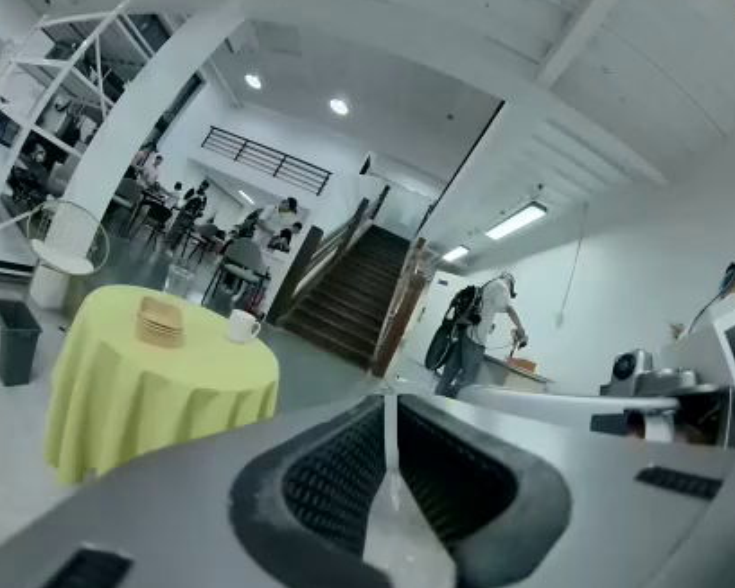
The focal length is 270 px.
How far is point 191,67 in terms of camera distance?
1415 mm

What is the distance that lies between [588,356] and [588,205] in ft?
5.098

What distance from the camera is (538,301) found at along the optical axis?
8.552 feet

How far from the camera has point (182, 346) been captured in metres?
0.647

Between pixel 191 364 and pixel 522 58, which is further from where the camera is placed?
pixel 522 58

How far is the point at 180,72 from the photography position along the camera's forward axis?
54.27 inches

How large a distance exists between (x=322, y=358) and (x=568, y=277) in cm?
260.5

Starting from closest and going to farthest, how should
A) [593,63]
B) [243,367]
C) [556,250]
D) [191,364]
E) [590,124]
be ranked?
[191,364], [243,367], [593,63], [590,124], [556,250]

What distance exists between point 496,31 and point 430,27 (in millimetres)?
424

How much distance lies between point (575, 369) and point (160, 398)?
243.3 cm

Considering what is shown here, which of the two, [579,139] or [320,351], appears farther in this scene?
[320,351]

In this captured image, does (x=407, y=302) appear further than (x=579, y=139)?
Yes

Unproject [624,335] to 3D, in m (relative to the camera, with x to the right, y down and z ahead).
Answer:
(1.743, 0.328, 1.416)

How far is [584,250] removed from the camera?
208.0 centimetres

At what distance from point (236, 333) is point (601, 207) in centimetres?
298.7

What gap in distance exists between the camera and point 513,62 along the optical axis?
3.924 ft

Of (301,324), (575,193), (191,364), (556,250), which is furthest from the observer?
(301,324)

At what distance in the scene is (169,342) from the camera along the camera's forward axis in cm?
58.5

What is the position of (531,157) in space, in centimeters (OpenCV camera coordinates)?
(150.3, -124.4, 205.6)

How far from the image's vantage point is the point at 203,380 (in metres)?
0.568

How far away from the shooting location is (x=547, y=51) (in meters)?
1.073

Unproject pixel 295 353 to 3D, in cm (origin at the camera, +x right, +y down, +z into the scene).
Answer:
(-70.5, 58.6, 263.0)

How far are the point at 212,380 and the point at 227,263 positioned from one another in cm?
253.7
